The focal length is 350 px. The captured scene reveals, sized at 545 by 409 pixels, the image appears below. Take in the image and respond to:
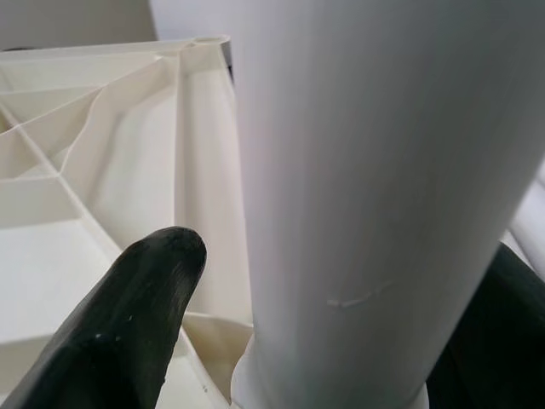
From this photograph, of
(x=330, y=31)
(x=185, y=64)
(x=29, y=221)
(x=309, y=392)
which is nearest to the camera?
(x=330, y=31)

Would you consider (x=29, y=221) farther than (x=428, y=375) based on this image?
Yes

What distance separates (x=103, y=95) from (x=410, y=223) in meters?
0.353

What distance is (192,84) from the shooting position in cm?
37.5

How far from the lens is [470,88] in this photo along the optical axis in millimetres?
40

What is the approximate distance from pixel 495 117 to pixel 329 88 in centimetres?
2.1

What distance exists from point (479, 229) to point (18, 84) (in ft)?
1.522

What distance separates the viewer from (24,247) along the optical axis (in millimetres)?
175

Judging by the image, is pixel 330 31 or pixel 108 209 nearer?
pixel 330 31

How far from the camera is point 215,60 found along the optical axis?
1.403 ft

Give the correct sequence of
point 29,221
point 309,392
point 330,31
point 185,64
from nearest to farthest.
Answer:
point 330,31 < point 309,392 < point 29,221 < point 185,64

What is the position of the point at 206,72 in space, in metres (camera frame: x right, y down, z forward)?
(-0.077, -0.148, 0.405)

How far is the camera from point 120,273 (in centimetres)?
6.8

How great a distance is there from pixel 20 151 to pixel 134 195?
111mm

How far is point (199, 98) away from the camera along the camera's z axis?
1.117 feet

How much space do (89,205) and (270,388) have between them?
17.6cm

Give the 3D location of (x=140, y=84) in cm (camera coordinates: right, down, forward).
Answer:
(-14.2, -12.3, 37.1)

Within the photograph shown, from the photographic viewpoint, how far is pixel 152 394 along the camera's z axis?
0.208ft

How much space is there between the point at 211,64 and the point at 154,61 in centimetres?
6.7

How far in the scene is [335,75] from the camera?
39 millimetres

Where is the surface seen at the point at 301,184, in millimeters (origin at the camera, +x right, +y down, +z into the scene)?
(4, -2, 48)

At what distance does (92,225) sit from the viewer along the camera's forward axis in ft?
0.603

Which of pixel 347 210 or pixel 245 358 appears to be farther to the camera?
pixel 245 358
